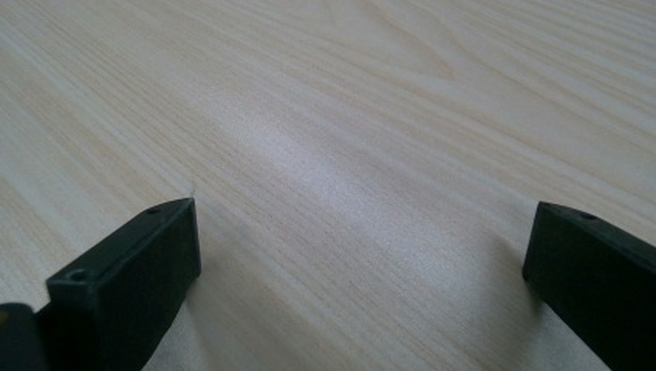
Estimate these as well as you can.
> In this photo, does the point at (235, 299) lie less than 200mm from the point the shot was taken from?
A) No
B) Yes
B) Yes
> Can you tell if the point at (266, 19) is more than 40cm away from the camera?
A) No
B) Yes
A) No
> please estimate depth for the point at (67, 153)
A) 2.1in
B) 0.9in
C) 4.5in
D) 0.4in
C) 4.5in
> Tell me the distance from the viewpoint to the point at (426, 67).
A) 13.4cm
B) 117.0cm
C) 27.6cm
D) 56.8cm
A) 13.4cm
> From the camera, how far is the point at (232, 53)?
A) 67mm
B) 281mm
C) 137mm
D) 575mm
C) 137mm
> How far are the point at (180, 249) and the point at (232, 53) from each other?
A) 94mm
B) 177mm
A) 94mm
